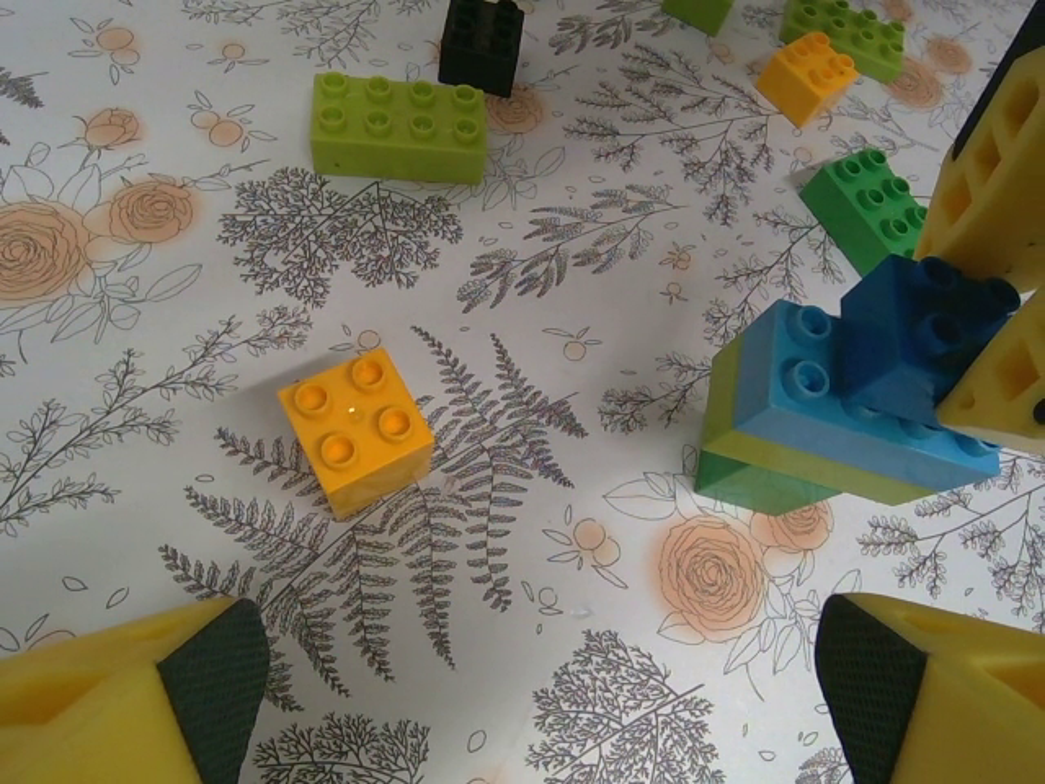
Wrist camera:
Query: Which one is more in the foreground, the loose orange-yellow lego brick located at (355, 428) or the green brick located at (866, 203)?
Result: The loose orange-yellow lego brick
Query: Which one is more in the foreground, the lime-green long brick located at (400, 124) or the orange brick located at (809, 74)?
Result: The lime-green long brick
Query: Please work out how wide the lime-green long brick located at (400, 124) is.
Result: 0.036 m
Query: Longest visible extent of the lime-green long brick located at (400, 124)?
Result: 0.062 m
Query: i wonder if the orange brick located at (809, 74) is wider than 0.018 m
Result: Yes
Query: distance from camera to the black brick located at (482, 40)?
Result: 0.260 m
